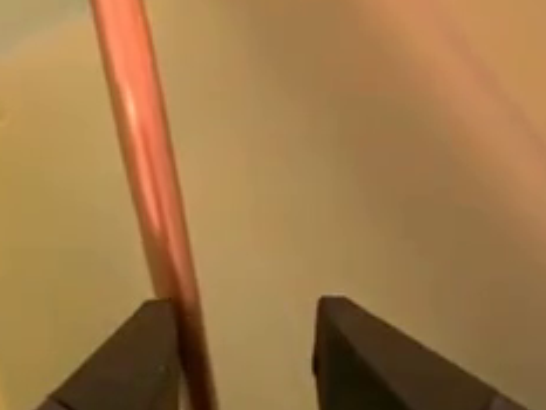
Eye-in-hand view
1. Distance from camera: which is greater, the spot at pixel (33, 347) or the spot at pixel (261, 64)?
The spot at pixel (261, 64).
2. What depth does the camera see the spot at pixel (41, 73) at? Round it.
17 centimetres.
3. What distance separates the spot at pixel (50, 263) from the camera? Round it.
15 centimetres.
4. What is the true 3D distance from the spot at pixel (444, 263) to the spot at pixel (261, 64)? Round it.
6 centimetres.
